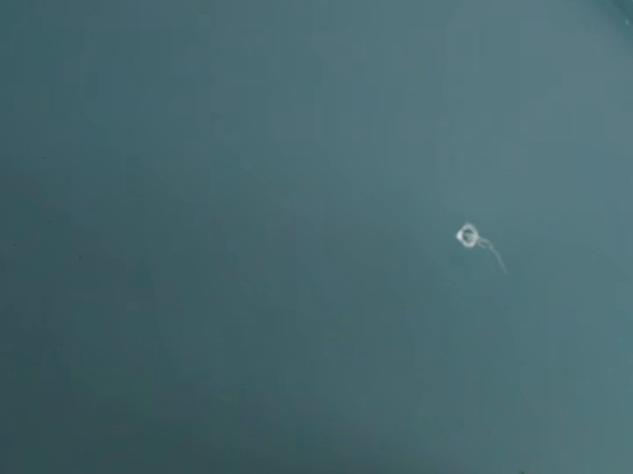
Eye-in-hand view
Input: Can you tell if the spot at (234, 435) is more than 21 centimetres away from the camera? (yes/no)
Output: no
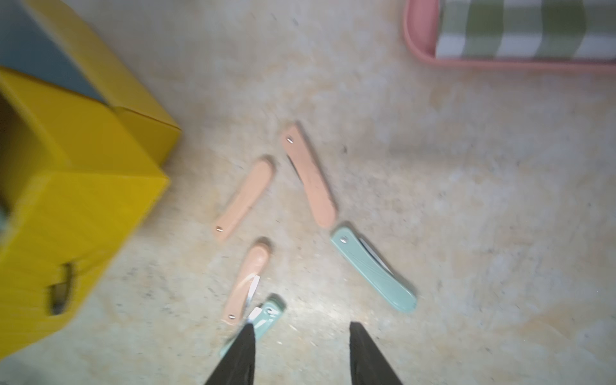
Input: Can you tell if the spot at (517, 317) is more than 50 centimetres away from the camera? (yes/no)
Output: no
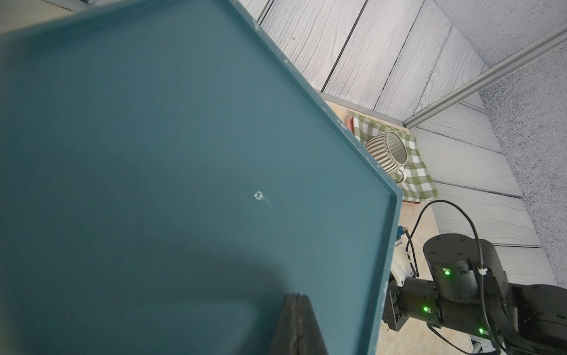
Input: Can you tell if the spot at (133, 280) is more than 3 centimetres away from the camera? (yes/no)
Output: yes
